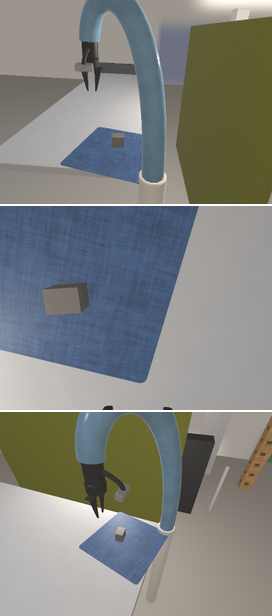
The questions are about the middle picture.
left/right + up/down from the gripper's centerline to the block located at (66, 298)
Reply in plain English. -> 100 millimetres left and 25 millimetres up, roughly.
Depth of the block located at (66, 298) from the viewer? Reply in plain English. -> Close to 279 millimetres.
